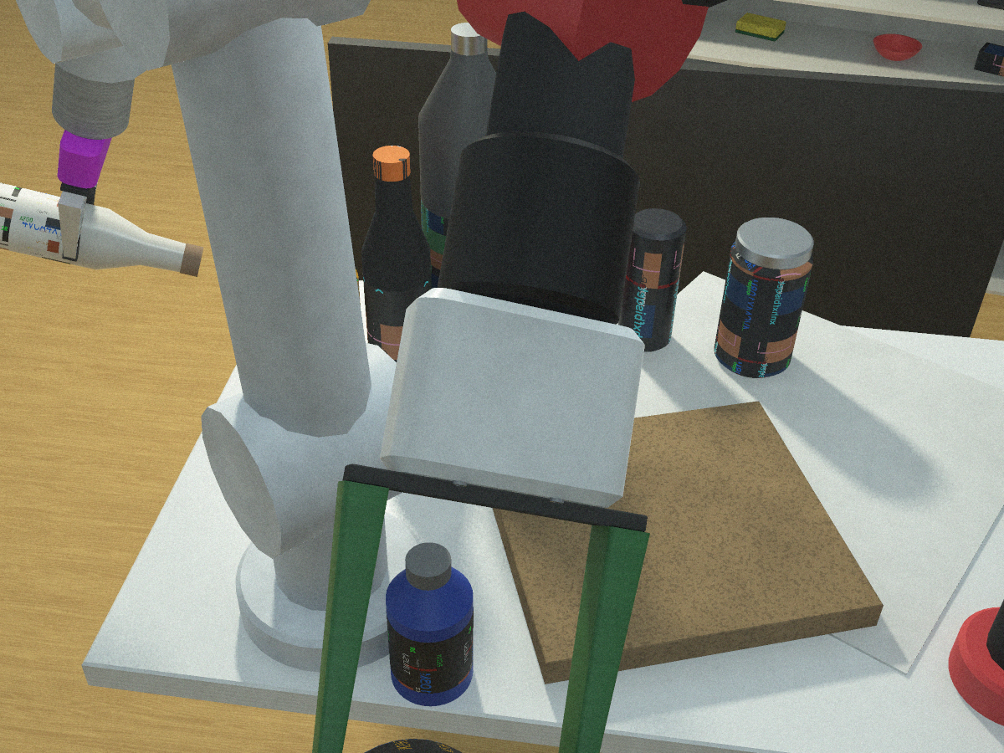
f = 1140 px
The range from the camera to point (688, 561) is 0.866 m.
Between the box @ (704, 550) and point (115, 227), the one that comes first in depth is the box @ (704, 550).
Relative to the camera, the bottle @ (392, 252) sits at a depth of 0.964 m.
